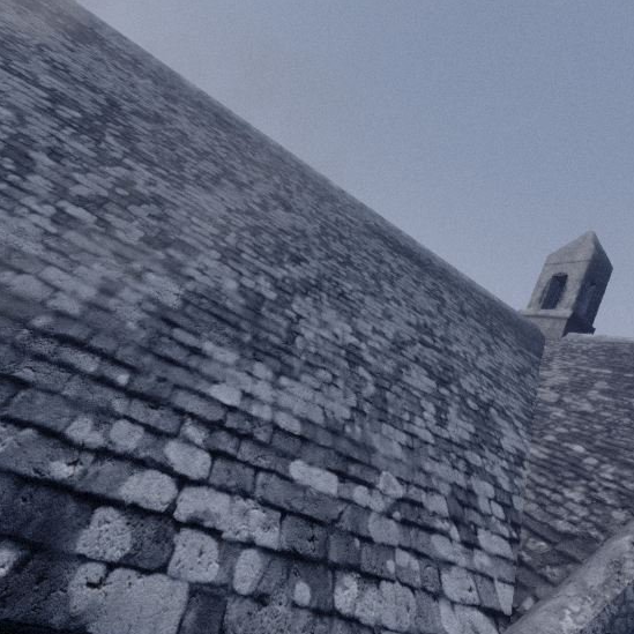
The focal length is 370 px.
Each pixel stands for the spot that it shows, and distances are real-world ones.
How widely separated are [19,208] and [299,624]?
4.29m

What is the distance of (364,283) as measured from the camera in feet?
22.1

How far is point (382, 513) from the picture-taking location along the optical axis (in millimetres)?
3721

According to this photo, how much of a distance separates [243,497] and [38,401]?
165cm

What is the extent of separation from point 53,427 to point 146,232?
96.7 inches

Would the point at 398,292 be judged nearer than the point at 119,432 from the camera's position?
No

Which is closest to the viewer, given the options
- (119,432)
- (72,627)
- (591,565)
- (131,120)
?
(72,627)

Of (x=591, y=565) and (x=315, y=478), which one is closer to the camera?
(x=315, y=478)

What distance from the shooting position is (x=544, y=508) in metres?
5.02

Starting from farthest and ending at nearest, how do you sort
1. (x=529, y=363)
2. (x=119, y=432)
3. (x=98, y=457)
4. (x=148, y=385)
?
(x=529, y=363)
(x=148, y=385)
(x=119, y=432)
(x=98, y=457)

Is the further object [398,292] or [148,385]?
[398,292]

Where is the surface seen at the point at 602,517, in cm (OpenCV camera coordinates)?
(361, 253, 462)

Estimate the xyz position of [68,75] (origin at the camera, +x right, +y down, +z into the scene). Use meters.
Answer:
(-3.86, -3.77, 5.79)

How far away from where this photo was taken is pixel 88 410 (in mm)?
2806

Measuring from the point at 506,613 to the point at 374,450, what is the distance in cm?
204

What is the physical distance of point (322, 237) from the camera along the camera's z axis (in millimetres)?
7096

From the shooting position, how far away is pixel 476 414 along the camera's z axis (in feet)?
19.8

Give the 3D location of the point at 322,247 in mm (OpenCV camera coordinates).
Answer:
(115, -1286, 6766)

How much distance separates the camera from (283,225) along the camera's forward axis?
254 inches

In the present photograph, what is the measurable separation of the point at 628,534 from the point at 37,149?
312 inches

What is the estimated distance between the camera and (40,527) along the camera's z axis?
2.26m

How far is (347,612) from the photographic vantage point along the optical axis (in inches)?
115

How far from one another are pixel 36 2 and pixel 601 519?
1249 cm
